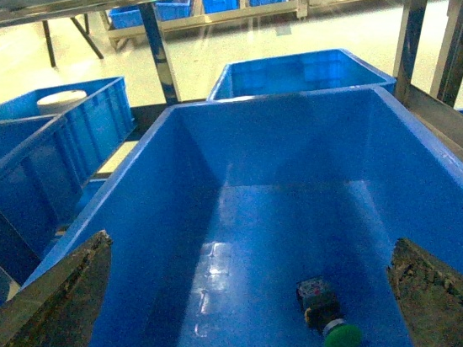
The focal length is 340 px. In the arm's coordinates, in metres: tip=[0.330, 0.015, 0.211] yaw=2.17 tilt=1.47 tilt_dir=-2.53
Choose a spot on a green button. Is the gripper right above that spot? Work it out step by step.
Green button: at (330, 317)
Going straight down, the gripper lands: below the picture
Error right in the picture: about 0.058 m
Error up in the picture: about 0.122 m
Picture right, in the arm's axes = (cos(yaw), sin(yaw)) = (cos(2.17), sin(2.17)) = (-0.564, 0.826)
Picture up, in the arm's axes = (-sin(yaw), cos(yaw)) = (-0.826, -0.564)
Move = error right * picture right + error up * picture up = 0.058 * (-0.564, 0.826) + 0.122 * (-0.826, -0.564) = (-0.133, -0.021) m
Goal = tip + move = (0.330, 0.015) + (-0.133, -0.021) = (0.197, -0.006) m
Length of the move = sqrt((-0.133)^2 + (-0.021)^2) = 0.135 m
Lined up (within 0.02 m)? 0.135 >= 0.02, so no
